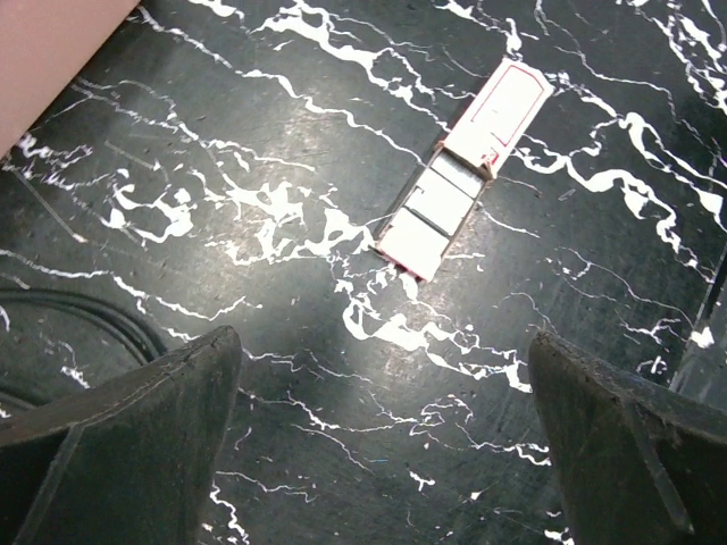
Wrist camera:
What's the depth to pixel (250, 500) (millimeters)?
It's 260 millimeters away.
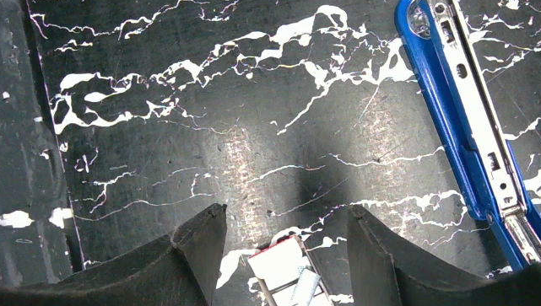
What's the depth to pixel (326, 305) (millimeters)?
It's 236 millimeters away.
